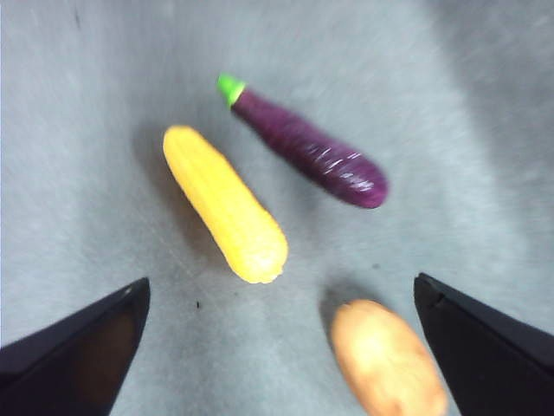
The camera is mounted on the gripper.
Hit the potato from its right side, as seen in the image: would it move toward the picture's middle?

yes

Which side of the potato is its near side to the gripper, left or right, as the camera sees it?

left

